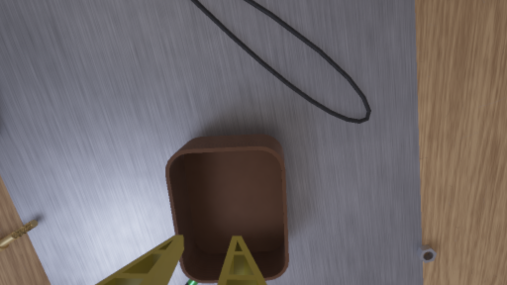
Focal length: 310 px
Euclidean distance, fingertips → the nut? About 281 millimeters from the nut.
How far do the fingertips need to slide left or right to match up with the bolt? Looks like 233 millimeters to the left.
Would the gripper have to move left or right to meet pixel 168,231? My answer: left.
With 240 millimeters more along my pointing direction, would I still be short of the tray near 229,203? No
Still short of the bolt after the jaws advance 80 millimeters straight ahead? Yes
